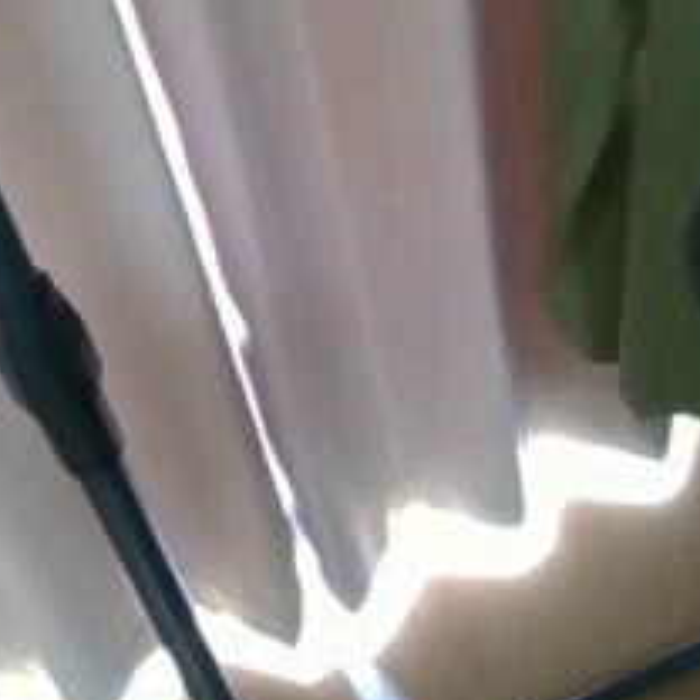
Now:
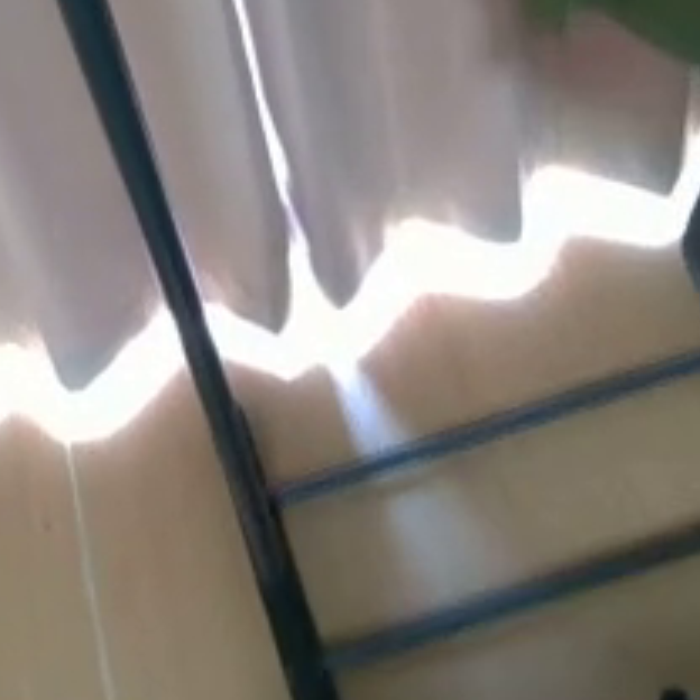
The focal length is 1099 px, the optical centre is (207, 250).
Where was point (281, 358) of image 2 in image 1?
[298, 666]
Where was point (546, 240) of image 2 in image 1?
[549, 510]
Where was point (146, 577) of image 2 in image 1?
out of view
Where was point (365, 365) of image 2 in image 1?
[382, 663]
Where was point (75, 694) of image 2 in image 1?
out of view
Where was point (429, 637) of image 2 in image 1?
out of view
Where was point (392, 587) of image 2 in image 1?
out of view
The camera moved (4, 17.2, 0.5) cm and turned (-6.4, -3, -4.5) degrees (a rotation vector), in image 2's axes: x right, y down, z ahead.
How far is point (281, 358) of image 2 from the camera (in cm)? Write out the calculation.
Same point in image 1: (298, 666)
Lens distortion: small
Corrected for the turn = (298, 666) rotated by (6.4, 3, 4.5) degrees = (325, 540)
Shift in y = 540 - 358 = 182 px
Pixels from centre = 540 - 250 = 290 px
Depth = (focal length * move down - pixels from centre * move ahead) / shift = (1099 * 17.2 - 290 * 0.5) / 182 = (18902.8 - 145) / 182 = 18757.8 / 182 = 103.1 cm
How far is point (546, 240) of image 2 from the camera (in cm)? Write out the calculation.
Same point in image 1: (549, 510)
Lens distortion: small
Corrected for the turn = (549, 510) rotated by (6.4, 3, 4.5) degrees = (588, 415)
Shift in y = 415 - 240 = 175 px
Pixels from centre = 415 - 250 = 165 px
Depth = (focal length * move down - pixels from centre * move ahead) / shift = (1099 * 17.2 - 165 * 0.5) / 175 = (18902.8 - 82.5) / 175 = 18820.3 / 175 = 107.5 cm
